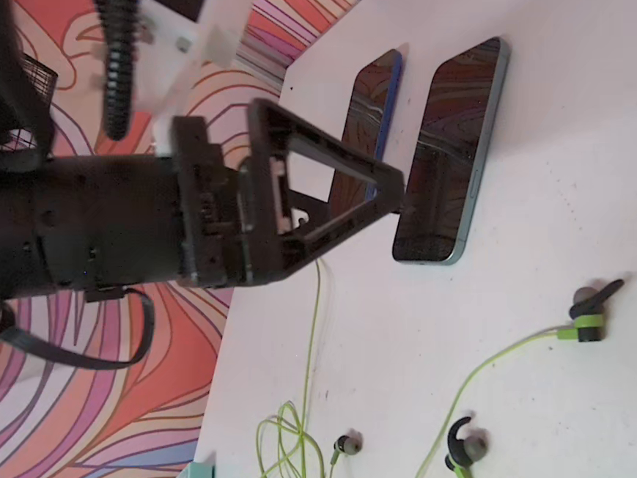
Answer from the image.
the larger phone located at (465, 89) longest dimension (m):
0.155
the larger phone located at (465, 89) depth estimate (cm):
35.4
